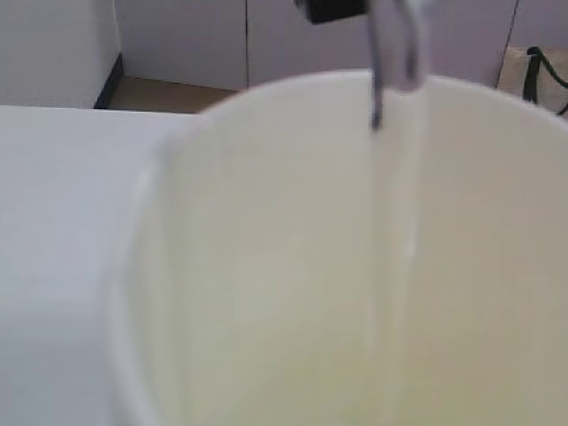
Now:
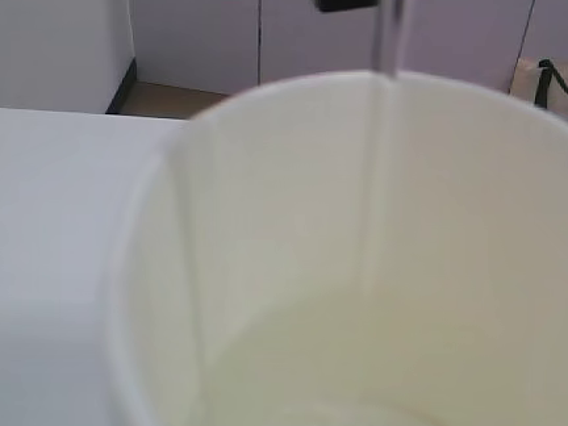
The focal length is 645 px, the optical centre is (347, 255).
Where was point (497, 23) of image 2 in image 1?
[485, 11]
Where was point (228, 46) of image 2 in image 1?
[215, 39]
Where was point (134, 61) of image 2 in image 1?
[120, 55]
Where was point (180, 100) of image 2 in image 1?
[169, 94]
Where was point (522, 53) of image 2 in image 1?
[510, 41]
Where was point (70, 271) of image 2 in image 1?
[58, 265]
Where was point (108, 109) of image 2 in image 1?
[96, 103]
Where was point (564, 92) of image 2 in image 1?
[553, 79]
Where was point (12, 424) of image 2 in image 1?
[2, 417]
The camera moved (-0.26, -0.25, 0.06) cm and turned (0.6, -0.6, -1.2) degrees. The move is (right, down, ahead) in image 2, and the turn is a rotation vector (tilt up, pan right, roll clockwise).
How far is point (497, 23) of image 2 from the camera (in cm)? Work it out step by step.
Match in image 1: (485, 11)
Lens distortion: small
Without the rotation = (485, 11) rotated by (-0.6, 0.6, 1.2) degrees = (497, 21)
Disparity in y = 21 - 23 = -2 px, too small to triangulate
Estimated depth ≈ 187.2 cm
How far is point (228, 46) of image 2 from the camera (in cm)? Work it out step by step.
Match in image 1: (215, 39)
Lens distortion: small
Without the rotation = (215, 39) rotated by (-0.6, 0.6, 1.2) degrees = (227, 44)
Disparity in y = 44 - 46 = -2 px, too small to triangulate
Estimated depth ≈ 180.3 cm
